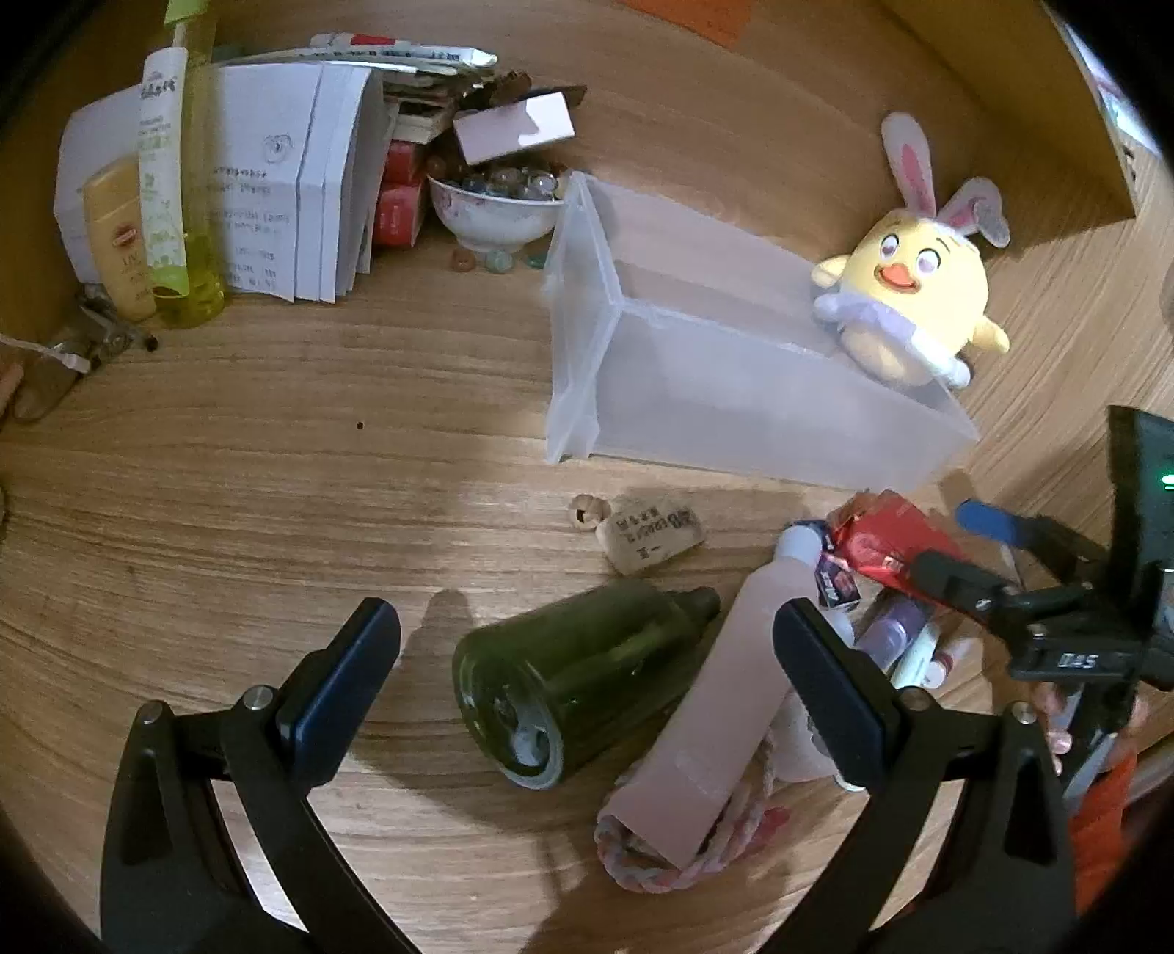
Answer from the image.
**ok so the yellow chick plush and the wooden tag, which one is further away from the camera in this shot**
The yellow chick plush.

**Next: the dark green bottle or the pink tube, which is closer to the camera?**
The dark green bottle.

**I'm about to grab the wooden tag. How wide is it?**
2.7 centimeters.

